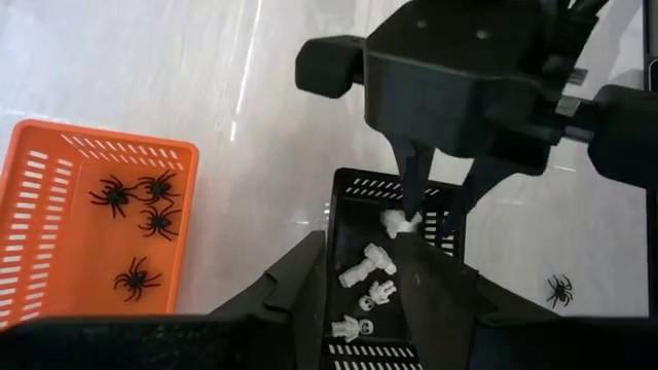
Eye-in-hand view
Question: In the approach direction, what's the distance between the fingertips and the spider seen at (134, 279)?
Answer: Roughly 12.2 cm ahead of the tips.

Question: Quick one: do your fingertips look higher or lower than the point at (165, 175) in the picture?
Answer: The fingertips are lower in the picture.

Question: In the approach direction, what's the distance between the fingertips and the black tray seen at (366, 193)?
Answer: Roughly 18.0 cm ahead of the tips.

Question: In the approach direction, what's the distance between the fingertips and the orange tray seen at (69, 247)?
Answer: Roughly 12.5 cm ahead of the tips.

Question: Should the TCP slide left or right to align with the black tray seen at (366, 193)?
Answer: Right, I think.

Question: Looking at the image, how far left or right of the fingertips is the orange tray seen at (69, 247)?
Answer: About 21.2 cm to the left.

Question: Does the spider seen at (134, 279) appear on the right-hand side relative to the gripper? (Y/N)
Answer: N

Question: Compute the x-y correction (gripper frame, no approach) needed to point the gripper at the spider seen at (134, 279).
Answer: Shift 16.6 cm to the left and 10.0 cm down.

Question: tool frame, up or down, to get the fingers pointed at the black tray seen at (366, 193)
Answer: Shift down.

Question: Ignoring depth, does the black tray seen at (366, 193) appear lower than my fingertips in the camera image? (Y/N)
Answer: N.

